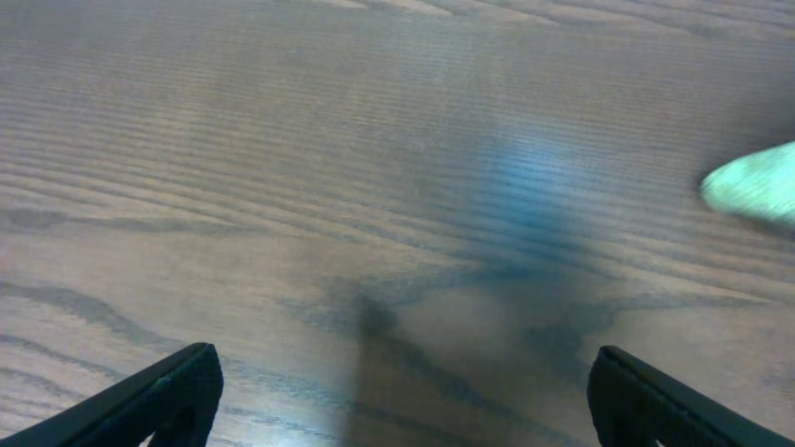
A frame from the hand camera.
Measure how far the lime-green cloth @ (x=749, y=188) is from the gripper's fingertips. [centimeters] Roughly is fine.
21
